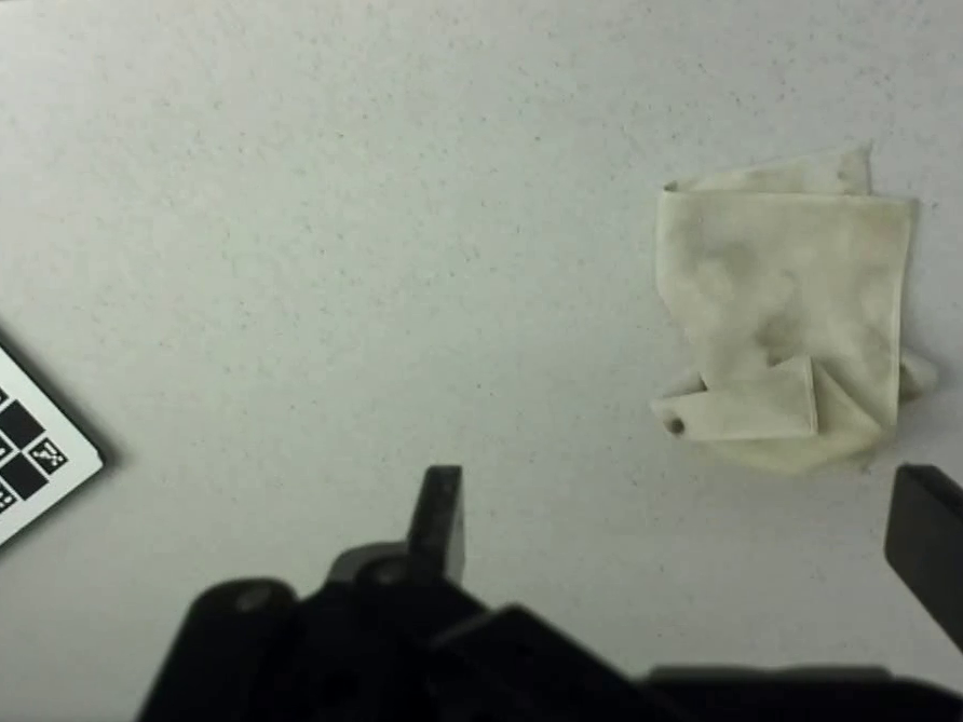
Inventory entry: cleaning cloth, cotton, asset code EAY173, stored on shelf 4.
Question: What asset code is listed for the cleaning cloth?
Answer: The asset code listed is EAY173.

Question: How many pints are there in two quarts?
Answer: Four pints

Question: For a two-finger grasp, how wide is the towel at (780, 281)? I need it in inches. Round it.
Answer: 6 inches

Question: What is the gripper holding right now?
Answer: Nothing

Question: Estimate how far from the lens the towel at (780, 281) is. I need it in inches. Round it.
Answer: 19 inches

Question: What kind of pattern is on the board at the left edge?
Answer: It has a black-and-white checkered pattern with small square coded markers in it.

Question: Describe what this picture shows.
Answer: A crumpled, partly folded beige cloth lies on a pale speckled surface, with a black gripper along the bottom and the corner of a black-and-white patterned board at the left.

